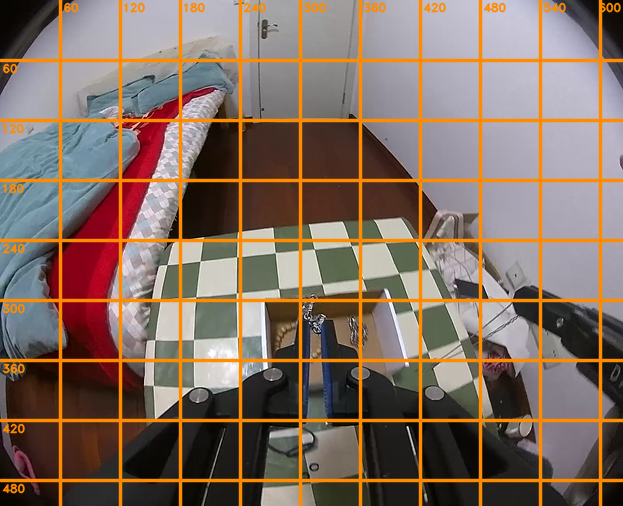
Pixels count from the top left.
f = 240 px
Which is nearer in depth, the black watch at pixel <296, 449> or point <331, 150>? black watch at pixel <296, 449>
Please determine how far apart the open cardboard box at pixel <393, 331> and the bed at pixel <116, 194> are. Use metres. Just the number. 0.737
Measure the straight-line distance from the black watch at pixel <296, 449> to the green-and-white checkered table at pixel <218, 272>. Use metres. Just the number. 0.320
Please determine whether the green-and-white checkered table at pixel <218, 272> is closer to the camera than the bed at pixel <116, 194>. Yes
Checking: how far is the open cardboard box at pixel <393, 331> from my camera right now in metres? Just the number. 0.303
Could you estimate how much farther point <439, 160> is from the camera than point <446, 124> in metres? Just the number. 0.136
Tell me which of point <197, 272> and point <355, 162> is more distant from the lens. point <355, 162>
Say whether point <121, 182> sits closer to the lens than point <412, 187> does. Yes
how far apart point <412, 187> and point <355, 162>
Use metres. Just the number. 0.443
